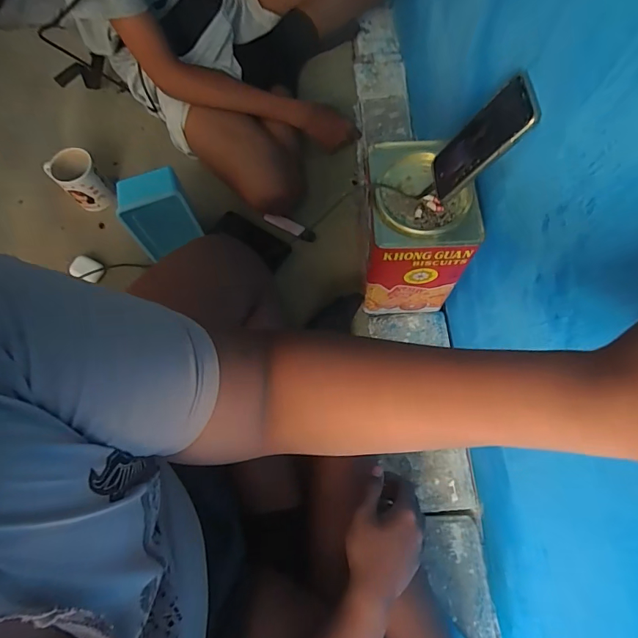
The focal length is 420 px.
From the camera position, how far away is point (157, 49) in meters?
0.724

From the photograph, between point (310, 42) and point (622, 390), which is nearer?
point (622, 390)

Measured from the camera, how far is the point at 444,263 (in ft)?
1.877

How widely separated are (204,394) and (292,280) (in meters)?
0.547

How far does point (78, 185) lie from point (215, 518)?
0.663 metres

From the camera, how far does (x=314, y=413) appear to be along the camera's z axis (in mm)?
309

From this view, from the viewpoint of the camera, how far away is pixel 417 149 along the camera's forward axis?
0.590m

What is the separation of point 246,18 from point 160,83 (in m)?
0.301

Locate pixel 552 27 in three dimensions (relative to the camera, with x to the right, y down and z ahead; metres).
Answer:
(0.226, -0.282, 0.404)

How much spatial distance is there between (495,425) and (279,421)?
0.152 m

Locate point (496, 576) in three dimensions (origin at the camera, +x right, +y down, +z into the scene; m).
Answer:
(0.262, 0.379, 0.615)

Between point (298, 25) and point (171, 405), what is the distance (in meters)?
0.919

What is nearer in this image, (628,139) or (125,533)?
(125,533)

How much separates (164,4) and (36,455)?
870 mm

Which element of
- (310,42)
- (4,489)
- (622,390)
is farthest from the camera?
(310,42)

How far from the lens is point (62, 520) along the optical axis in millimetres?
200

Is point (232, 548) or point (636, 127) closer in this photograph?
point (636, 127)

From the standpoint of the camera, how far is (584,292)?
1.189ft

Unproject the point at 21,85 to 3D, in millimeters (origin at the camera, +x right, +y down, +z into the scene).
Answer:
(-768, -603, 1078)

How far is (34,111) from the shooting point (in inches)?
43.23

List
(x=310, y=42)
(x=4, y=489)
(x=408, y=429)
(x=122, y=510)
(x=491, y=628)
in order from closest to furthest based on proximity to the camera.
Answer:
(x=4, y=489) < (x=122, y=510) < (x=408, y=429) < (x=491, y=628) < (x=310, y=42)

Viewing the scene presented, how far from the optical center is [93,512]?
0.720 feet

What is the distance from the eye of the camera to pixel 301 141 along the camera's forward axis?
81.1 cm
